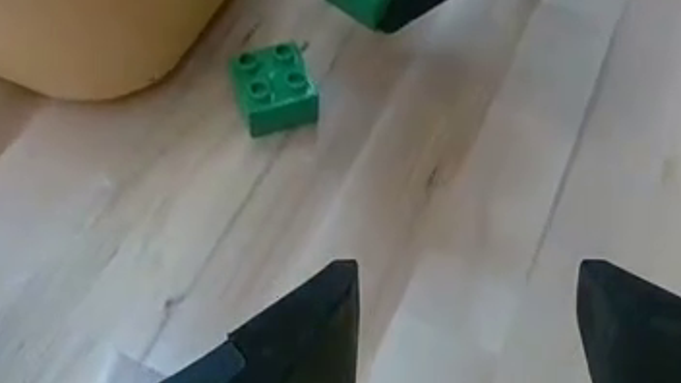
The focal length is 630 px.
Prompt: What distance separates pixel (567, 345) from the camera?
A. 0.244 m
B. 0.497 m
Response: A. 0.244 m

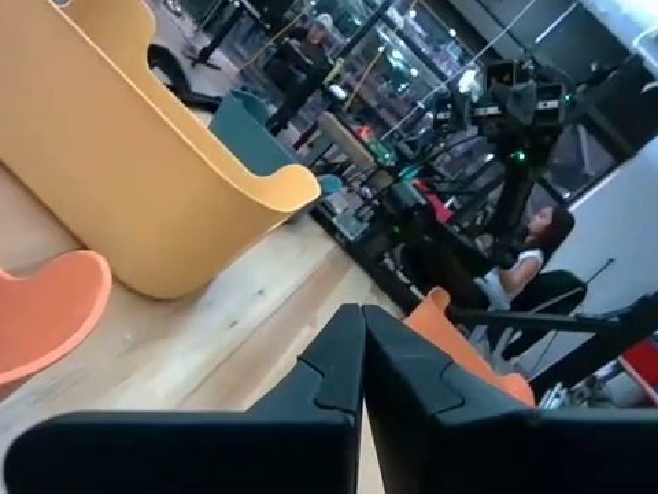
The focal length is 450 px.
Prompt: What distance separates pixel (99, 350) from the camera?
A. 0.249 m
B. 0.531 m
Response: A. 0.249 m

